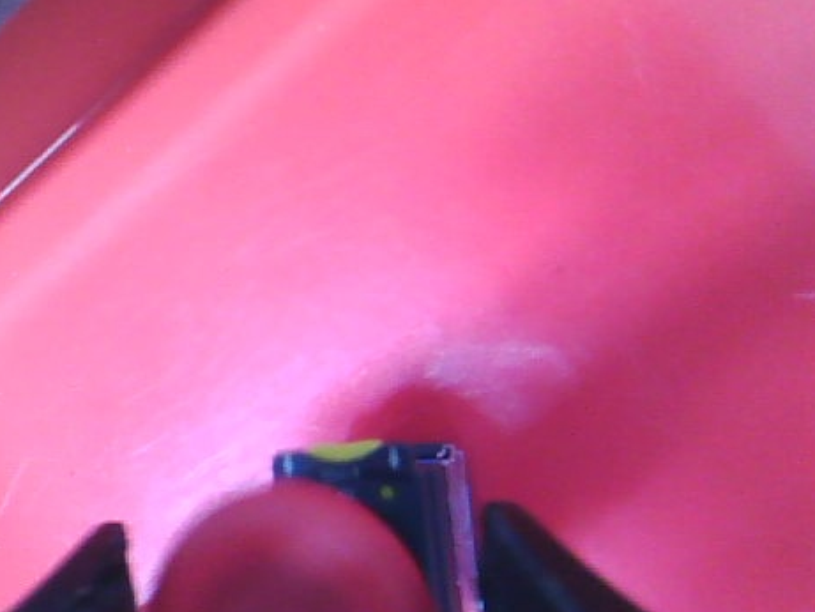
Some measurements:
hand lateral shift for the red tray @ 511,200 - Right: 4 centimeters
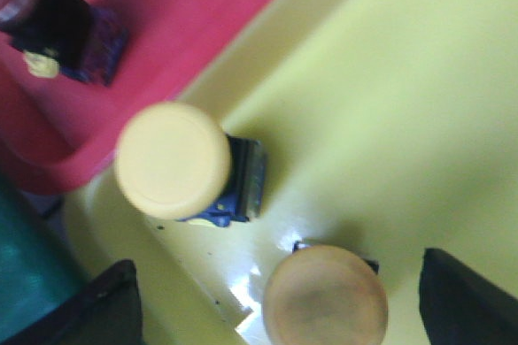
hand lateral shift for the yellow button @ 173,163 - Left: 4 centimeters
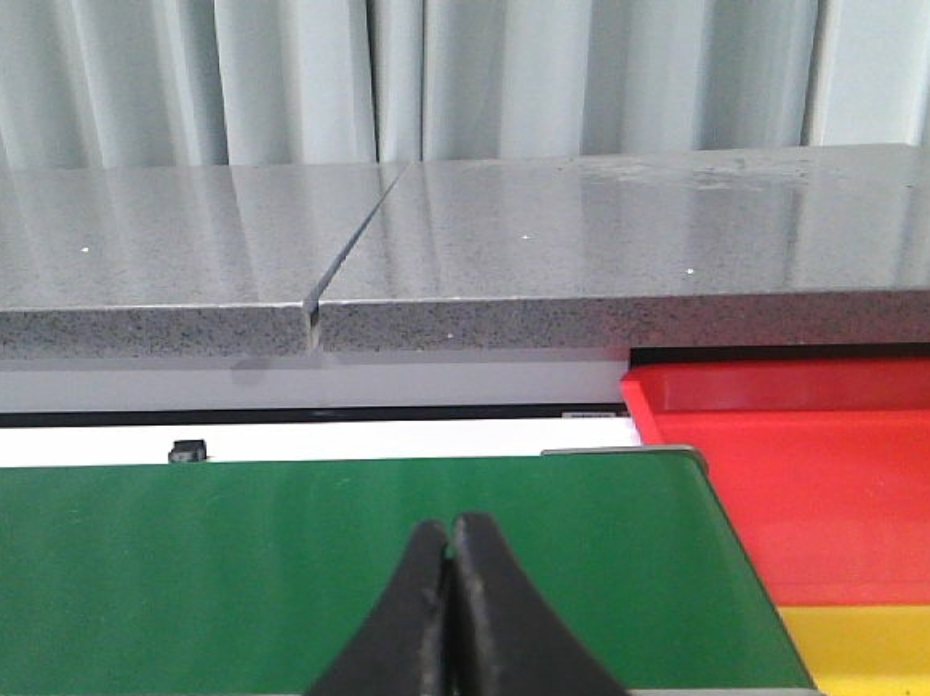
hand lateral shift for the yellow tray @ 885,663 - Right: 18 centimeters
